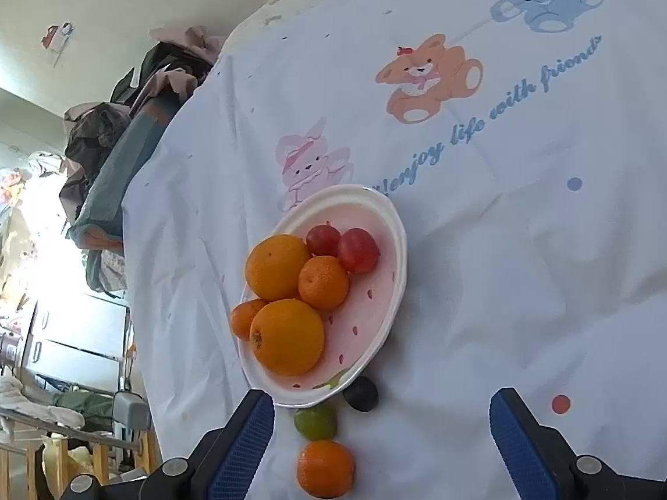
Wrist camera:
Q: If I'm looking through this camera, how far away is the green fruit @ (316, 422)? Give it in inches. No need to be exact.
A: In camera coordinates, the green fruit @ (316, 422) has a depth of 10 inches.
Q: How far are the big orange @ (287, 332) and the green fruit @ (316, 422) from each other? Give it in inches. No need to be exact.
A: The straight-line distance between the big orange @ (287, 332) and the green fruit @ (316, 422) is 3 inches.
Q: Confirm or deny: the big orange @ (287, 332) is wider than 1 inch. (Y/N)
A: Y
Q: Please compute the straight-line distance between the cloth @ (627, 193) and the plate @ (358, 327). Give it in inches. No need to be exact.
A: A straight line from the cloth @ (627, 193) to the plate @ (358, 327) would be 9 inches long.
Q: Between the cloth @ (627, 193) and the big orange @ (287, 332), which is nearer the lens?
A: In the depth comparison of the big orange @ (287, 332) and the cloth @ (627, 193), the closer one is the cloth.
